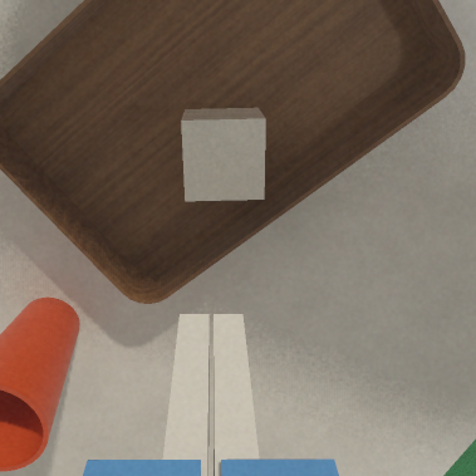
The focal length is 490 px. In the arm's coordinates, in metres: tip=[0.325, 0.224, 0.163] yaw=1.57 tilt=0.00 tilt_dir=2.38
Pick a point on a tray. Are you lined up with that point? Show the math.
Tray: pixel (175, 58)
Spot straight below the gripper: (210, 168)
Error right in the image ≈ -0.022 m
Error up in the image ≈ 0.060 m
Image right, in the arm's axes = (cos(yaw), sin(yaw)) = (cos(1.57), sin(1.57)) = (0.001, 1.000)
Image up, in the arm's axes = (-sin(yaw), cos(yaw)) = (-1.000, 0.001)
Move = error right × image right + error up × image up = -0.022 × (0.001, 1.000) + 0.060 × (-1.000, 0.001) = (-0.060, -0.022) m
Goal = tip + move = (0.325, 0.224) + (-0.060, -0.022) = (0.265, 0.202) m
Length of the move = √((-0.060)² + (-0.022)²) = 0.064 m
Lined up (within 0.02 m)? 0.064 ≥ 0.02, so no
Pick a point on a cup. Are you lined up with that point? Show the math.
Cup: pixel (21, 372)
Spot straight below the gripper: (210, 168)
Error right in the image ≈ -0.110 m
Error up in the image ≈ -0.111 m
Image right, in the arm's axes = (cos(yaw), sin(yaw)) = (cos(1.57), sin(1.57)) = (0.001, 1.000)
Image up, in the arm's axes = (-sin(yaw), cos(yaw)) = (-1.000, 0.001)
Move = error right × image right + error up × image up = -0.110 × (0.001, 1.000) + (-0.111) × (-1.000, 0.001) = (0.111, -0.110) m
Goal = tip + move = (0.325, 0.224) + (0.111, -0.110) = (0.436, 0.114) m
Length of the move = √(0.111² + (-0.110)²) = 0.156 m
Lined up (within 0.02 m)? 0.156 ≥ 0.02, so no
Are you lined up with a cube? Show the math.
Cube: pixel (224, 153)
Spot straight below the gripper: (210, 168)
Error right in the image ≈ 0.009 m
Error up in the image ≈ 0.009 m
Image right, in the arm's axes = (cos(yaw), sin(yaw)) = (cos(1.57), sin(1.57)) = (0.001, 1.000)
Image up, in the arm's axes = (-sin(yaw), cos(yaw)) = (-1.000, 0.001)
Move = error right × image right + error up × image up = 0.009 × (0.001, 1.000) + 0.009 × (-1.000, 0.001) = (-0.009, 0.009) m
Goal = tip + move = (0.325, 0.224) + (-0.009, 0.009) = (0.316, 0.233) m
Length of the move = √((-0.009)² + 0.009²) = 0.013 m
Lined up (within 0.02 m)? 0.013 < 0.02, so yes
